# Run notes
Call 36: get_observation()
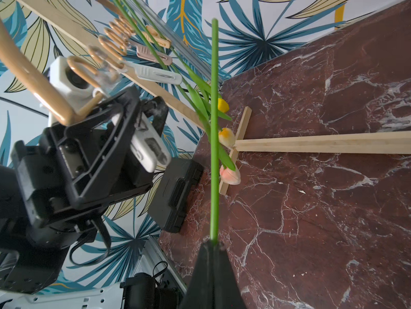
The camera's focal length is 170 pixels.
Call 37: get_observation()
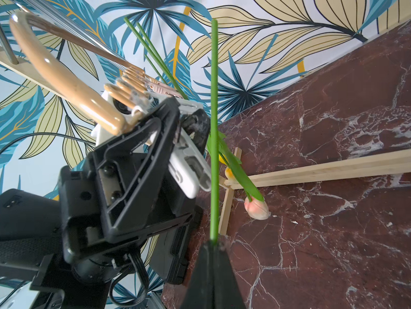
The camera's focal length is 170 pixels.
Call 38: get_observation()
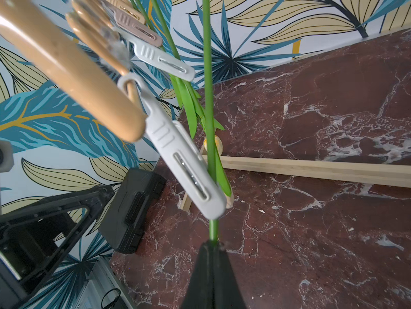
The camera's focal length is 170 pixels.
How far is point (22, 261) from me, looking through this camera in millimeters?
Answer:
145 mm.
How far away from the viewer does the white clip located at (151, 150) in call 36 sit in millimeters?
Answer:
About 135 mm.
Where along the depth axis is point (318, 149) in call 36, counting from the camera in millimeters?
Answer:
331 mm from the camera.
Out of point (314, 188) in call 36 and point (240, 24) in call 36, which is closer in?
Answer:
Point (314, 188) in call 36, I think.
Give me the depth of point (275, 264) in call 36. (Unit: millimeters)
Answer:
Depth: 325 mm.
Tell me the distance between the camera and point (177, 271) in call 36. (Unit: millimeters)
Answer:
About 518 mm from the camera.
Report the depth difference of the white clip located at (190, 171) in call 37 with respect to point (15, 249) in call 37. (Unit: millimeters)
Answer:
Close to -42 mm.
